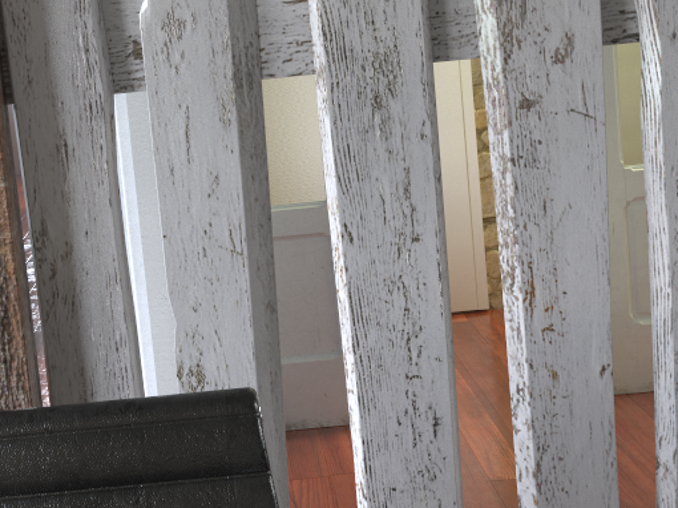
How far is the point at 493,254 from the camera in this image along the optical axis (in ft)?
16.6

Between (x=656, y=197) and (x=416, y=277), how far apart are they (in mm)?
289

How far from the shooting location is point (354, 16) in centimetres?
132

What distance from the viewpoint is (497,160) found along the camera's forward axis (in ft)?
4.52

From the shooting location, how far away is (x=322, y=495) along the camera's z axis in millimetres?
3362

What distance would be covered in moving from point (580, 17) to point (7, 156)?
663 mm

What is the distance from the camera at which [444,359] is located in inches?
55.5

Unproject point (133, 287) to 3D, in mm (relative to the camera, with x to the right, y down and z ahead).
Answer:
(-291, 49, 1661)

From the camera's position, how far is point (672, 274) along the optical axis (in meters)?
1.42

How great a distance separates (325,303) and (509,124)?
8.13 ft

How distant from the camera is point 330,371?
384 centimetres

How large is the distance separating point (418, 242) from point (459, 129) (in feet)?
11.7

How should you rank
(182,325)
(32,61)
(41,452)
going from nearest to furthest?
1. (41,452)
2. (32,61)
3. (182,325)

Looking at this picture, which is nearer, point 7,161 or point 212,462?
point 212,462

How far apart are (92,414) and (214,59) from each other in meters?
0.46

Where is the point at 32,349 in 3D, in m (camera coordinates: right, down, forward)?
(-0.35, 0.11, 1.35)

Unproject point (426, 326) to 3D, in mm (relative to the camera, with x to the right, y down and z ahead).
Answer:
(99, 82, 1397)

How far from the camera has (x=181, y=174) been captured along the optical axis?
1.33 metres

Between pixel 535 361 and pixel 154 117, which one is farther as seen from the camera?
pixel 535 361

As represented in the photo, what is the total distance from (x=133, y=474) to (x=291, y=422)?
284cm

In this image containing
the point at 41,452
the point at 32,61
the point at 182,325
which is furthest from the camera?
the point at 182,325

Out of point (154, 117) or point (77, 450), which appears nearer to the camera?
point (77, 450)

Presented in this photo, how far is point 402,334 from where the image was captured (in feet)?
4.58
